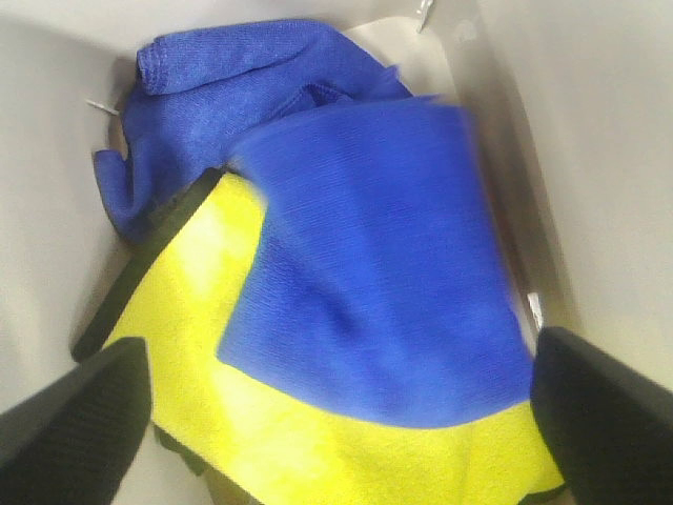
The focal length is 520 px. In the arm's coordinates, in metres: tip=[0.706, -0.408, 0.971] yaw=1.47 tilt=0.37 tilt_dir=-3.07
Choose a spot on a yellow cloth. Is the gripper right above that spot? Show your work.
Yellow cloth: pixel (201, 296)
Where the gripper would land: (347, 304)
Error right in the image: about -0.073 m
Error up in the image: about 0.000 m
Image right, in the arm's axes = (cos(yaw), sin(yaw)) = (cos(1.47), sin(1.47)) = (0.101, 0.995)
Image up, in the arm's axes = (-sin(yaw), cos(yaw)) = (-0.995, 0.101)
Move = error right * image right + error up * image up = -0.073 * (0.101, 0.995) + 0.000 * (-0.995, 0.101) = (-0.007, -0.073) m
Target = tip + move = (0.706, -0.408) + (-0.007, -0.073) = (0.699, -0.481) m
Length of the move = sqrt((-0.007)^2 + (-0.073)^2) = 0.073 m
Lined up (within 0.02 m)? 0.073 >= 0.02, so no
